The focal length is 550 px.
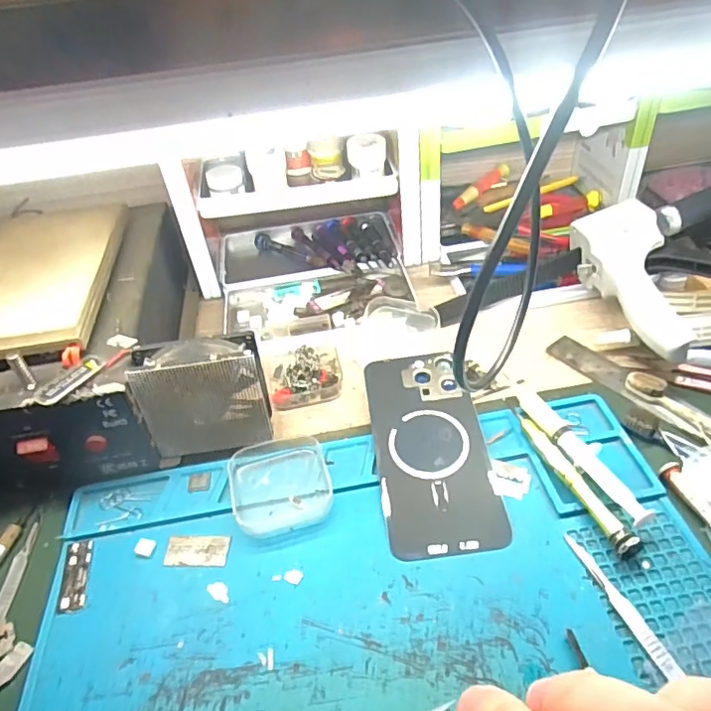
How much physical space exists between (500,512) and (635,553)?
7.6 centimetres

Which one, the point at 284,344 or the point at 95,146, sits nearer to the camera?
the point at 95,146

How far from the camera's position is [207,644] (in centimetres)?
30.0

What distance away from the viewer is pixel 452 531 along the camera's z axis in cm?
33.4

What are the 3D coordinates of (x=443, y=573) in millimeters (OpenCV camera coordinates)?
(51, 125, 318)

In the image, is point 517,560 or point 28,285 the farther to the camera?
point 28,285

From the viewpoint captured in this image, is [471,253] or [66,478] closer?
[66,478]

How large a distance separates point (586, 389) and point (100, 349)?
346 mm

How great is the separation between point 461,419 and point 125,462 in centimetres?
23.2

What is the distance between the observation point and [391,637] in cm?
29.5

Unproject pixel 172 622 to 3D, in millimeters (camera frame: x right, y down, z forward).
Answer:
(-103, 150, 310)

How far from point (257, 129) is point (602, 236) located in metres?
0.308

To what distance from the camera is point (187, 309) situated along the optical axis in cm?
52.3

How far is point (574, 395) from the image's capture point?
0.410 metres

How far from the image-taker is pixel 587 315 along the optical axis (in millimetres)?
486

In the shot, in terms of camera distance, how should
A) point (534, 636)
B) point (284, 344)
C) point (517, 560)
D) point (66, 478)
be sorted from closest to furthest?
point (534, 636) → point (517, 560) → point (66, 478) → point (284, 344)

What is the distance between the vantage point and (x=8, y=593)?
0.335m

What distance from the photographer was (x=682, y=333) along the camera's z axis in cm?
38.1

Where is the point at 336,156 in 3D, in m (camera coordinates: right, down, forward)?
(-0.018, -0.189, 0.523)

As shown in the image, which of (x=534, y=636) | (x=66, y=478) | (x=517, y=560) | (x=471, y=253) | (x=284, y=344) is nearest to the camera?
(x=534, y=636)

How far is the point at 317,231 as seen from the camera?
0.615 m

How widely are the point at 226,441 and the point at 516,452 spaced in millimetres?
203

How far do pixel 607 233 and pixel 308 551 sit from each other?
33.7cm
